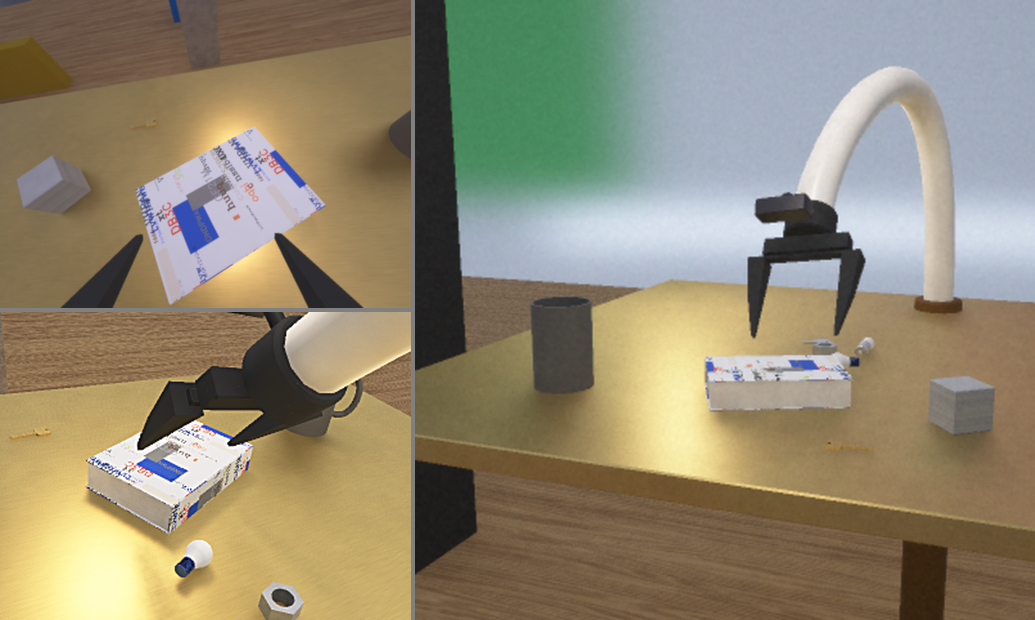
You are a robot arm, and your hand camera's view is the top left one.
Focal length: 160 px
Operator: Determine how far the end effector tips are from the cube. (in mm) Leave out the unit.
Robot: 203
